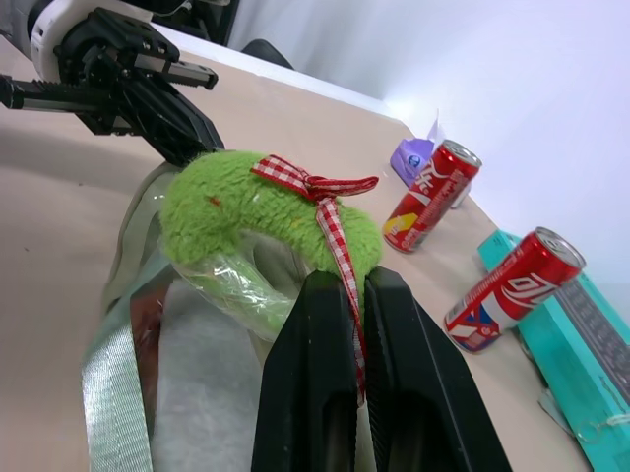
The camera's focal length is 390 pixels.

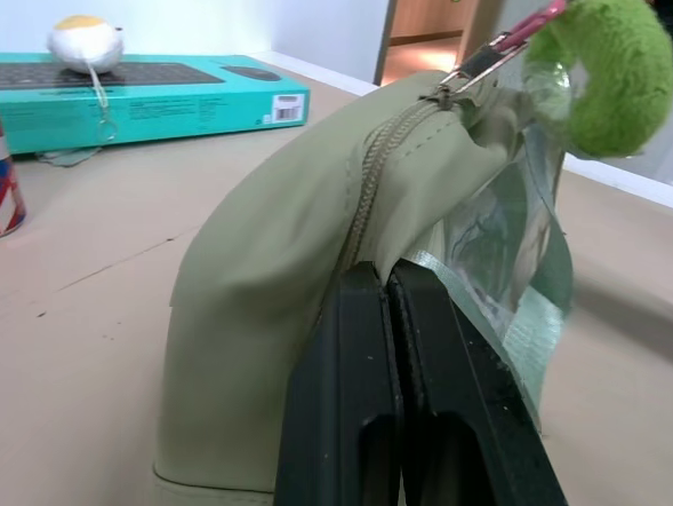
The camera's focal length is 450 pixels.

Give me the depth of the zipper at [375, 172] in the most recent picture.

Approximately 10.3 cm.

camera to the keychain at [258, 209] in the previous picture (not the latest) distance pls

Approximately 9.8 cm.

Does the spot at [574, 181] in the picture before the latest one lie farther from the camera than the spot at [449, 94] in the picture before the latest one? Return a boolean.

False

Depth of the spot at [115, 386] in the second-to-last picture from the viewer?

Approximately 18.7 cm.

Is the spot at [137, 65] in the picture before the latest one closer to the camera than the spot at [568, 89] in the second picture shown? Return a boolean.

False

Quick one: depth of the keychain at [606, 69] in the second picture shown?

Approximately 12.5 cm.

